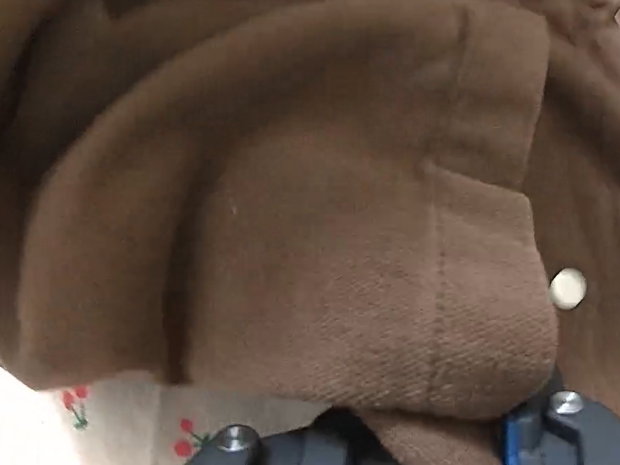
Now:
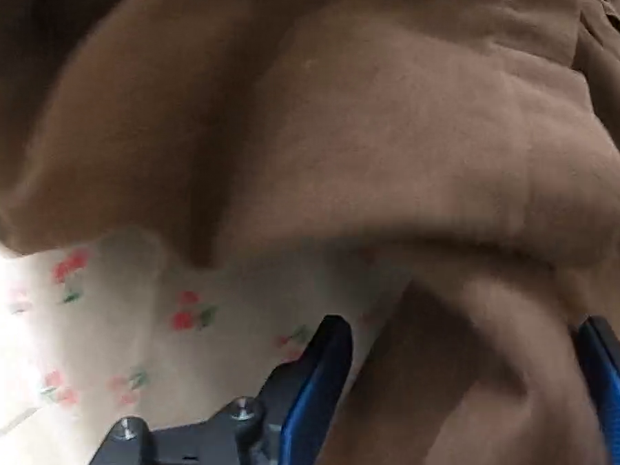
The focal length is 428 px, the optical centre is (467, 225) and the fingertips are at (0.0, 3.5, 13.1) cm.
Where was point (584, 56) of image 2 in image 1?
[599, 108]
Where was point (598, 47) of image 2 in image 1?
[616, 93]
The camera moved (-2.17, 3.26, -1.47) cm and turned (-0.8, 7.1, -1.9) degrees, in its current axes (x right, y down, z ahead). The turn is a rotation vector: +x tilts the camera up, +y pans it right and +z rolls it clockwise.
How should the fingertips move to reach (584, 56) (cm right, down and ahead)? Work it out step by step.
In image 1: (599, 108)
Lens distortion: too large to triangulate
Depth by eye ~ 20.1 cm
Right of the camera ~ 6.0 cm
Down from the camera ~ -8.7 cm
From the fingertips = (right, down, depth) - fingertips = (6.0, -8.7, 20.1) - (0.0, 3.5, 13.1) = (6.0, -12.2, 7.0) cm
Is that point where the fingertips would close? no
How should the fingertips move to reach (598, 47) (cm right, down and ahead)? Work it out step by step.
In image 1: (616, 93)
Lens distortion: too large to triangulate
Depth by eye ~ 20.8 cm
Right of the camera ~ 7.0 cm
Down from the camera ~ -9.6 cm
From the fingertips = (right, down, depth) - fingertips = (7.0, -9.6, 20.8) - (0.0, 3.5, 13.1) = (7.0, -13.1, 7.7) cm
Is that point where the fingertips would close? no
